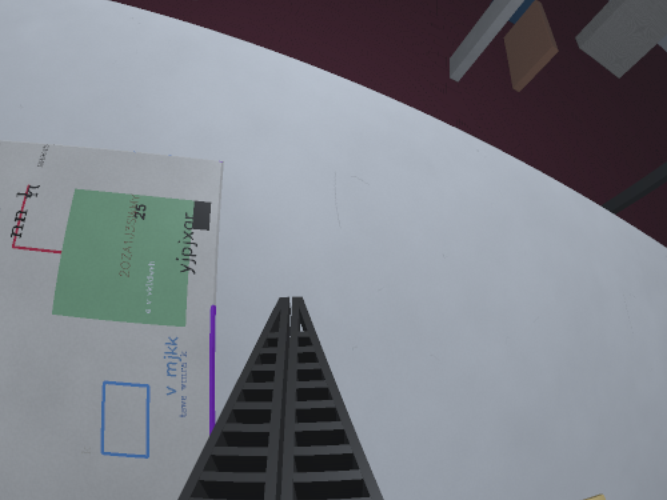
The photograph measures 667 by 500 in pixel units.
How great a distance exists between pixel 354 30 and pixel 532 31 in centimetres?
85.3

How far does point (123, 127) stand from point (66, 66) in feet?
0.15

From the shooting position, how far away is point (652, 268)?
236mm

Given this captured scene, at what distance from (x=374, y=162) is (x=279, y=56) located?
2.67 inches

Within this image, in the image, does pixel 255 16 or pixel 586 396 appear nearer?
pixel 586 396

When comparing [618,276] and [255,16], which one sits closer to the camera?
[618,276]

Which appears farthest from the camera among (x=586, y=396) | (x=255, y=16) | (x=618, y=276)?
(x=255, y=16)

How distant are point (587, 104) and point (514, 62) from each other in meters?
0.60

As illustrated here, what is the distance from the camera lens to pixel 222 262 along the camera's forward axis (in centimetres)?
14.0

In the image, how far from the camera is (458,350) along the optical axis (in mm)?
158

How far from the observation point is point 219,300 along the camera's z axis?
134 millimetres

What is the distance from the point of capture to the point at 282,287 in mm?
144

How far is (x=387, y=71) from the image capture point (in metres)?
1.43

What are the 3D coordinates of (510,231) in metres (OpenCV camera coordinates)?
(0.084, -0.008, 0.193)

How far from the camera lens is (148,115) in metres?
0.15

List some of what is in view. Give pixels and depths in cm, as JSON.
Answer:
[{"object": "box", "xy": [48, 335], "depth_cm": 9.3}]

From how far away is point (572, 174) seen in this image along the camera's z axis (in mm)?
1622

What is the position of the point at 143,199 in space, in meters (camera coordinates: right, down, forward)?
(-0.055, -0.014, 0.117)
